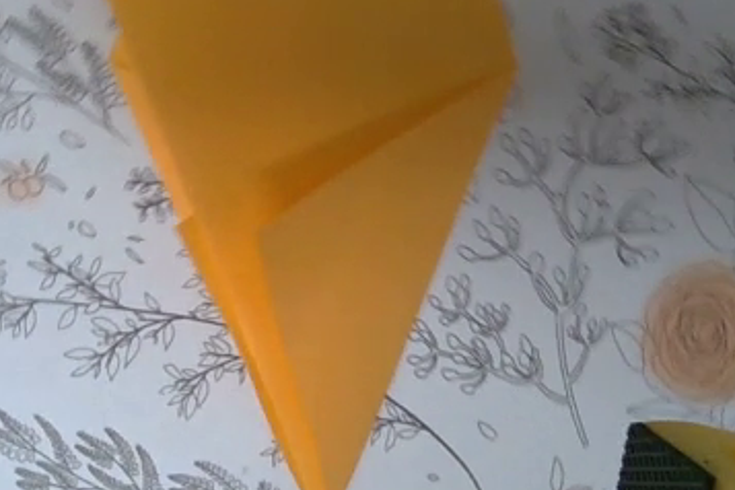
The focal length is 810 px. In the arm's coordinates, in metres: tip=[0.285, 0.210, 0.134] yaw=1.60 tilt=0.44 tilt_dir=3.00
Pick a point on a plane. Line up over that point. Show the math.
Plane: at (289, 56)
Spot straight below the gripper: (261, 290)
Gap right in the image ~ 0.008 m
Gap up in the image ~ 0.060 m
Image right, in the arm's axes = (cos(yaw), sin(yaw)) = (cos(1.60), sin(1.60)) = (-0.029, 1.000)
Image up, in the arm's axes = (-sin(yaw), cos(yaw)) = (-1.000, -0.029)
Move = gap right * image right + gap up * image up = 0.008 * (-0.029, 1.000) + 0.060 * (-1.000, -0.029) = (-0.060, 0.006) m
New position = tip + move = (0.285, 0.210) + (-0.060, 0.006) = (0.225, 0.216) m
Length of the move = sqrt((-0.060)**2 + 0.006**2) = 0.060 m
Lined up already (within 0.02 m)? 0.060 >= 0.02, so no
